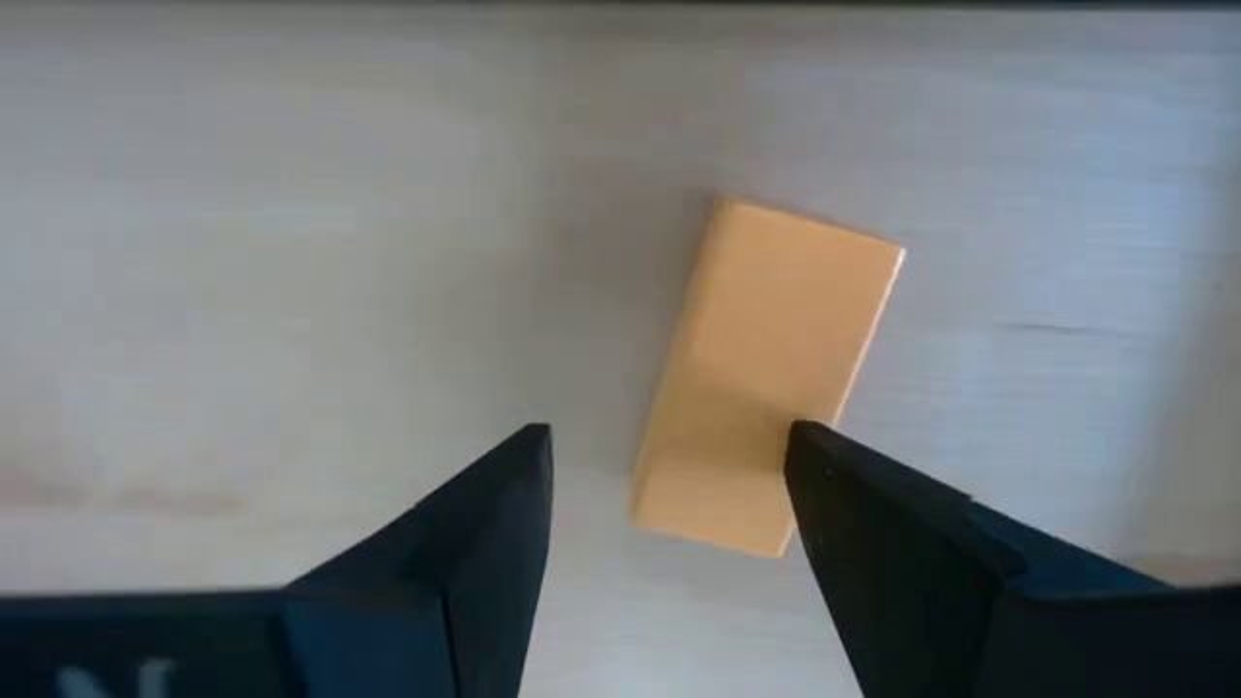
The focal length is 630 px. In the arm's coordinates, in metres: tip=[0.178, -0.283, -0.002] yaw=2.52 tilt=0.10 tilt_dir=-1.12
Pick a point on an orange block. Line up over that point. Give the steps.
Orange block: at (766, 404)
Spot straight below the gripper: (681, 451)
Error right in the picture ≈ 0.013 m
Error up in the picture ≈ 0.011 m
Picture right, in the arm's axes = (cos(yaw), sin(yaw)) = (cos(2.52), sin(2.52)) = (-0.813, 0.582)
Picture up, in the arm's axes = (-sin(yaw), cos(yaw)) = (-0.582, -0.813)
Move = error right × picture right + error up × picture up = 0.013 × (-0.813, 0.582) + 0.011 × (-0.582, -0.813) = (-0.017, -0.001) m
Goal = tip + move = (0.178, -0.283) + (-0.017, -0.001) = (0.161, -0.284) m
Length of the move = √((-0.017)² + (-0.001)²) = 0.017 m
Lined up before the move (within 0.02 m)? 0.017 < 0.02, so yes
